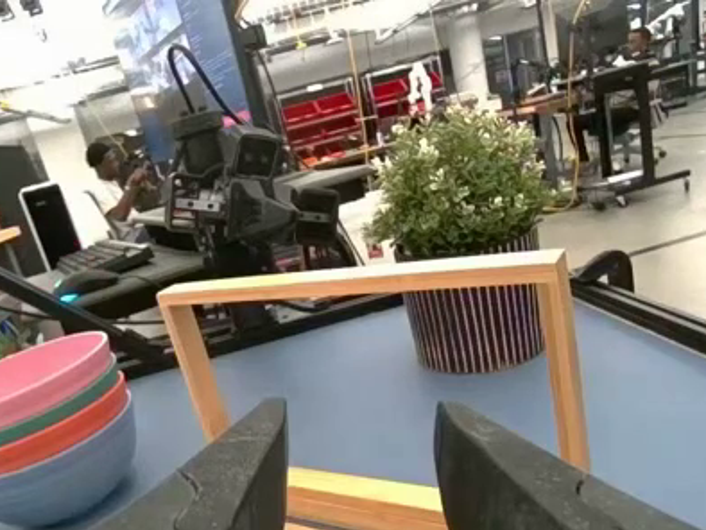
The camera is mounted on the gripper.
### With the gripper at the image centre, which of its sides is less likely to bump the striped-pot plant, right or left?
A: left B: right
A: left

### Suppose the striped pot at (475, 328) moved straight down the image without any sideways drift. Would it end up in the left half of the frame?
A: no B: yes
A: no

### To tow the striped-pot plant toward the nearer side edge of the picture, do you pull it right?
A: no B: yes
B: yes

